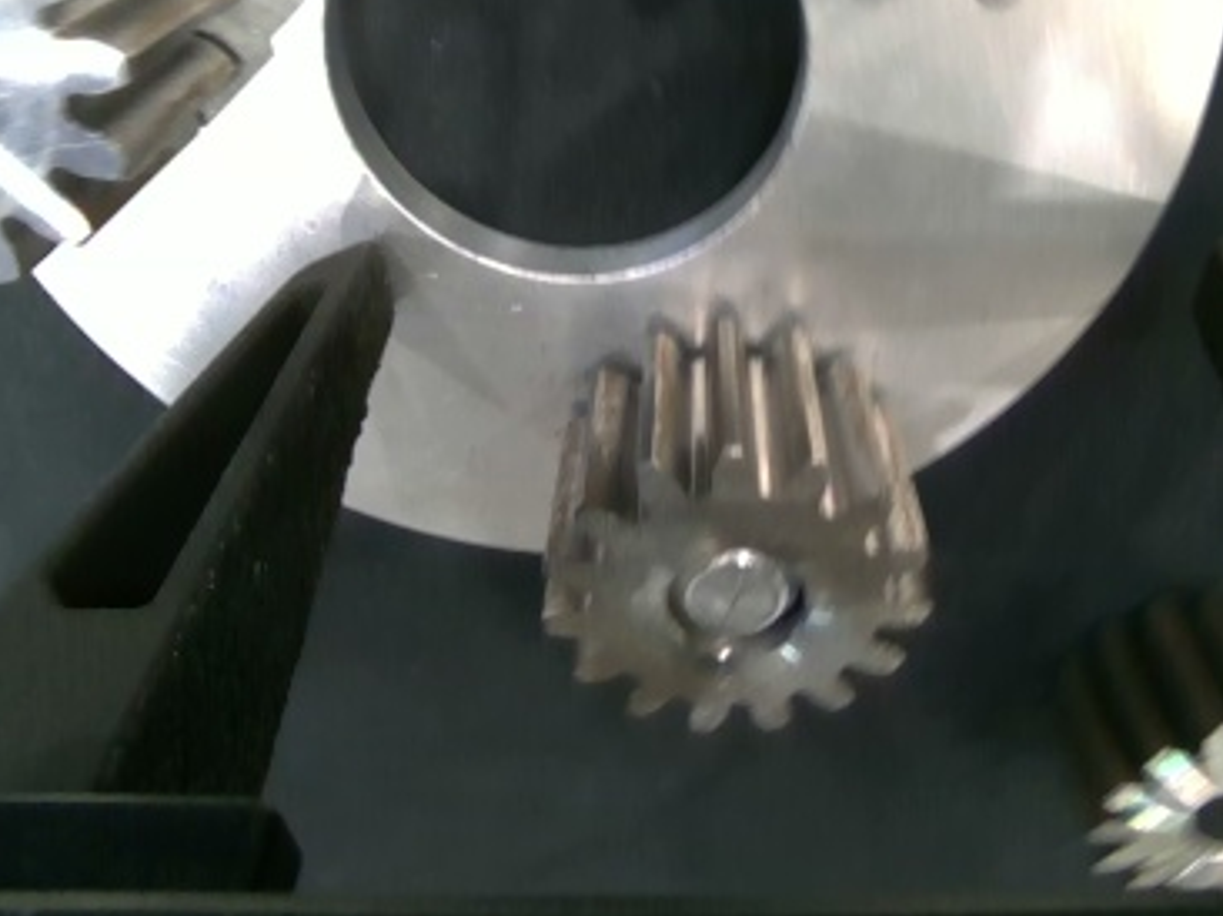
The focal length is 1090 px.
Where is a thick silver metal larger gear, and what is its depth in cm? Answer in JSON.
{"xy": [733, 559], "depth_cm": 11.2}
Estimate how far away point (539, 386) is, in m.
0.131
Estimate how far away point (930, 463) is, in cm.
14.6
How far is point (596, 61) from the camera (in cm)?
11.5
